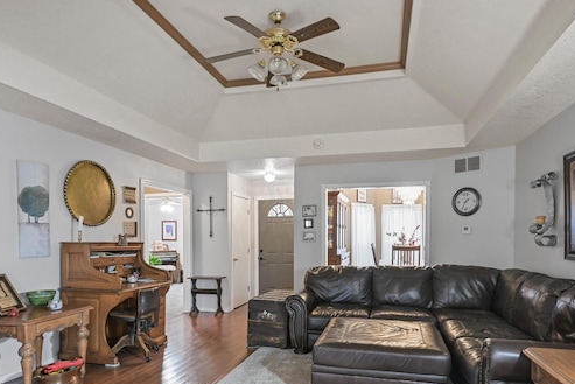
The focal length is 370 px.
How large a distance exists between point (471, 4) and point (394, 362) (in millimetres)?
2521

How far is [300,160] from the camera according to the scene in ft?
17.6

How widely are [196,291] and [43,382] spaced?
3.16m

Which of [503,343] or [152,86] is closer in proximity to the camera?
[503,343]

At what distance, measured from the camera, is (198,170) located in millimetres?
6186

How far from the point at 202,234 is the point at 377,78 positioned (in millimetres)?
3862

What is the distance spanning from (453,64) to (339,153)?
1.92 meters

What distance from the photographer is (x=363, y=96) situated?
14.1ft

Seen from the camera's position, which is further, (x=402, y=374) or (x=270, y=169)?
(x=270, y=169)

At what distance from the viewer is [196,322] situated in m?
5.39

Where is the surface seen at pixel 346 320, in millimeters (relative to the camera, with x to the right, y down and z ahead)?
(559, 1201, 3353)

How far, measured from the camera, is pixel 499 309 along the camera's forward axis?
3.56 meters

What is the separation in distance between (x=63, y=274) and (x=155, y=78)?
7.15 feet

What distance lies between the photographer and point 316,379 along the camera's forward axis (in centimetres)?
271

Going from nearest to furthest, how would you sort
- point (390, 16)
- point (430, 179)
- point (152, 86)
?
point (390, 16)
point (152, 86)
point (430, 179)

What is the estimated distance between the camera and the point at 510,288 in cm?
343

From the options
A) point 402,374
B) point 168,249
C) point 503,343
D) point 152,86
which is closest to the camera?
point 503,343

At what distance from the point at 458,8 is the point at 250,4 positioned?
150 centimetres

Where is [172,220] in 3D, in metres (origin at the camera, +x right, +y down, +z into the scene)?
(-3.48, 0.87, 11.26)

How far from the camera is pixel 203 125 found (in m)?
5.08

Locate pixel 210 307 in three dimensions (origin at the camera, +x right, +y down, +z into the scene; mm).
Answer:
(-1274, 1934, 6088)

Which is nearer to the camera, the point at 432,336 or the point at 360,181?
the point at 432,336

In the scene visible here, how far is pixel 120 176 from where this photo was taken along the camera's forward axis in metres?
4.67
